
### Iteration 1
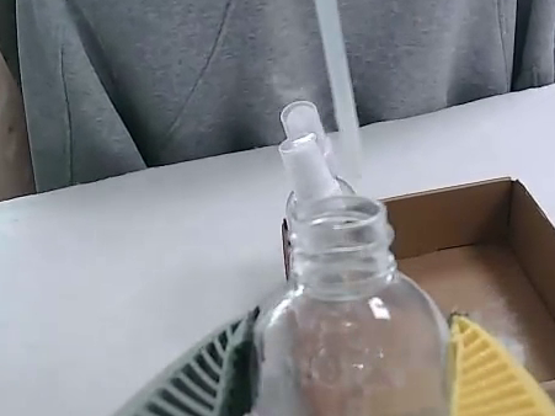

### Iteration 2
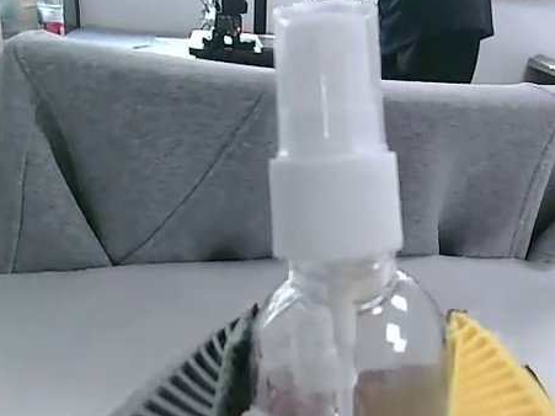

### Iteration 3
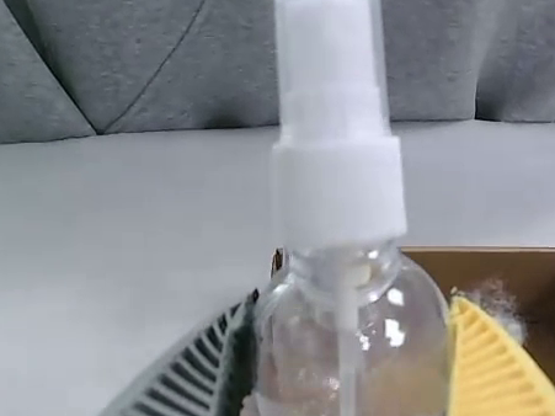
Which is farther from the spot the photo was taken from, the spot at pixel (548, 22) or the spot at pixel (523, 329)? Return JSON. {"answer": "spot at pixel (548, 22)"}
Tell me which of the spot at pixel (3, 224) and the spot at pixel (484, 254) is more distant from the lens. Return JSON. {"answer": "spot at pixel (3, 224)"}
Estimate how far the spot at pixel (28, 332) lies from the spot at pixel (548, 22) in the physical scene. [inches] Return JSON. {"answer_in": 16}
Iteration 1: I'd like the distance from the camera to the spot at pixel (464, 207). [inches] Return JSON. {"answer_in": 15}
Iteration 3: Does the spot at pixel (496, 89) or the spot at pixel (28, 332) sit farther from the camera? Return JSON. {"answer": "spot at pixel (496, 89)"}
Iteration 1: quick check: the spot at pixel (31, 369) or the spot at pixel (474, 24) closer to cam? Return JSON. {"answer": "spot at pixel (31, 369)"}
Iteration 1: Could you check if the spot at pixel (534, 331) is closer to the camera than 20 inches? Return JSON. {"answer": true}
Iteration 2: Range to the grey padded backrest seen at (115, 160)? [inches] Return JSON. {"answer_in": 19}
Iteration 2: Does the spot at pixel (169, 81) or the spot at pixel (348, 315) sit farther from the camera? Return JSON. {"answer": "spot at pixel (169, 81)"}
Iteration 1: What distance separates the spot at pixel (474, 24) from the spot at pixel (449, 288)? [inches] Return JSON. {"answer_in": 11}
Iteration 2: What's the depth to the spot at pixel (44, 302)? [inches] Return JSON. {"answer_in": 19}
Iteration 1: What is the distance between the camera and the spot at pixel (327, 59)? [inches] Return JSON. {"answer_in": 20}
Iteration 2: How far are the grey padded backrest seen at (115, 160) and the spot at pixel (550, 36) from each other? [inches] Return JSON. {"answer_in": 100}
